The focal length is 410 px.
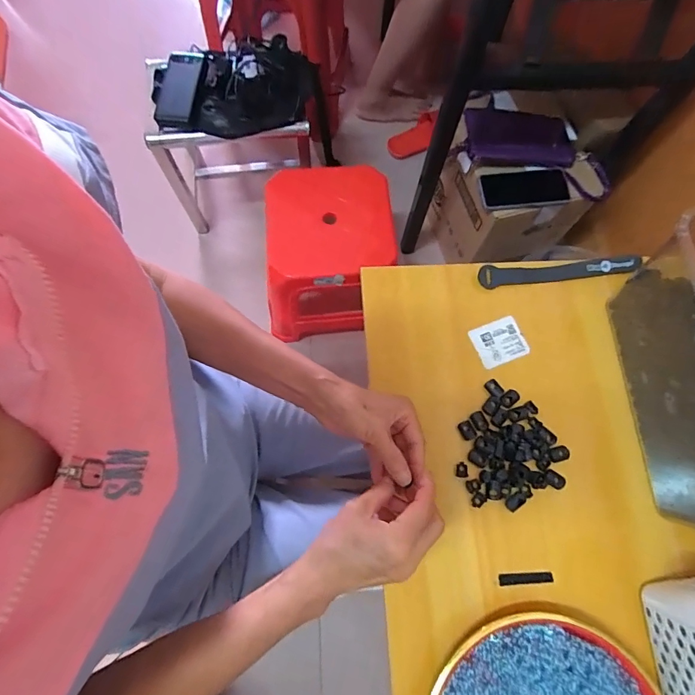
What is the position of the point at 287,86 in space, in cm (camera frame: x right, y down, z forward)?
(-11.6, -50.4, 79.3)

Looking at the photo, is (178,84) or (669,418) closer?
(669,418)

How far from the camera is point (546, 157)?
2.634 ft

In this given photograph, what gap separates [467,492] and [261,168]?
3.197 feet

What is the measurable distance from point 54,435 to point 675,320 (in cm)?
54.8

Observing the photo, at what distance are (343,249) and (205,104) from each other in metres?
0.377

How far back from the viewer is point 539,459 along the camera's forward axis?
17.10 inches

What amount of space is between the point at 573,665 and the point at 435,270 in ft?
1.347

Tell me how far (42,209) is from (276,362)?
22.1 centimetres

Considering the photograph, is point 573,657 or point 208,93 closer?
point 573,657

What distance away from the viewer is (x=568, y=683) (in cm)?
36.1

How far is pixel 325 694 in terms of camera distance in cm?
77.3

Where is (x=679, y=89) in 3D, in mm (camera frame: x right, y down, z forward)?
(542, -422, 672)

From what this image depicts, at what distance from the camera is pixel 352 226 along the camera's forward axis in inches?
31.43

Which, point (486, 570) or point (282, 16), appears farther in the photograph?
point (282, 16)

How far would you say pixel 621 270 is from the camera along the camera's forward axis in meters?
0.501

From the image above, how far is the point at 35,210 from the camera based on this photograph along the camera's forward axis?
19.9 cm

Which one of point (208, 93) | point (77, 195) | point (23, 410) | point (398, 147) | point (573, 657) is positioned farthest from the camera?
point (398, 147)

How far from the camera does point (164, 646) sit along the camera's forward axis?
1.073 feet

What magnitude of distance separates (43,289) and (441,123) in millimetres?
1201

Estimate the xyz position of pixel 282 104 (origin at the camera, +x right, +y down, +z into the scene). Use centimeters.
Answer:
(-12.5, -46.7, 79.1)

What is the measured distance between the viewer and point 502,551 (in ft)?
1.345

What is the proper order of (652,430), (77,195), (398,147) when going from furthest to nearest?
(398,147), (652,430), (77,195)
